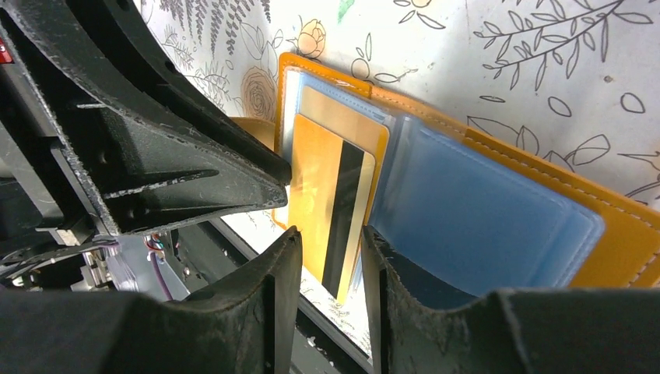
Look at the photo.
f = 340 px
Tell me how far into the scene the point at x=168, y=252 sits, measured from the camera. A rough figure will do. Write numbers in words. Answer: forty centimetres
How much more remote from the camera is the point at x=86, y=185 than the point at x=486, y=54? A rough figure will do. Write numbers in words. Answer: four centimetres
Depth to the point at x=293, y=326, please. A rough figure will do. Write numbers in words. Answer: twelve centimetres
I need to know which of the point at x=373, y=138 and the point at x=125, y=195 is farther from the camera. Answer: the point at x=125, y=195
